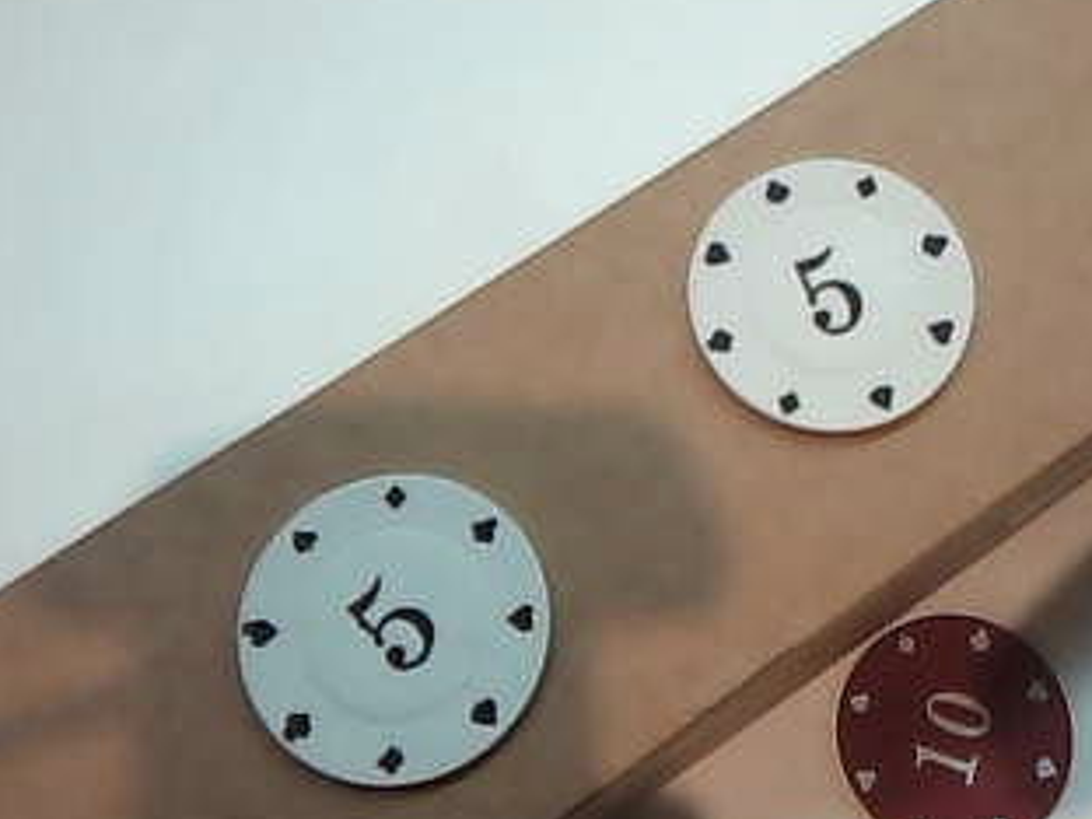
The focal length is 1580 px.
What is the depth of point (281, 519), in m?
0.204
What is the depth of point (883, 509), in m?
0.207
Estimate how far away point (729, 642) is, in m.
0.201
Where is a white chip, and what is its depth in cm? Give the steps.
Pixel: (400, 600)
Edges: (239, 630), (547, 630)
Span in the image = 547 - 239 = 308 px
True span ≈ 3.8 cm
Depth = focal length * true span / span in the image = 1580 * 3.8 / 308 = 19.5 cm
